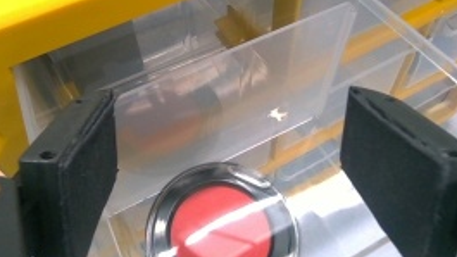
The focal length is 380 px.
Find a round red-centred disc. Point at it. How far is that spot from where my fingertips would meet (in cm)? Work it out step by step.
Where the fingertips would meet: at (224, 117), depth: about 11.4 cm
Round red-centred disc: at (219, 225), depth: about 15.4 cm
Forward = object depth - fingertip depth = 15.4 - 11.4 = 4.0 cm
Right of the fingertips: about 0.2 cm
Down from the fingertips: about 4.7 cm
Total distance = sqrt(forward^2 + right^2 + down^2) = sqrt(4.0^2 + 0.2^2 + 4.7^2) = 6.2 cm
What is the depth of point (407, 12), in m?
0.235
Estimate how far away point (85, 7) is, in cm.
11.3
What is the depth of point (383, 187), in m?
0.084
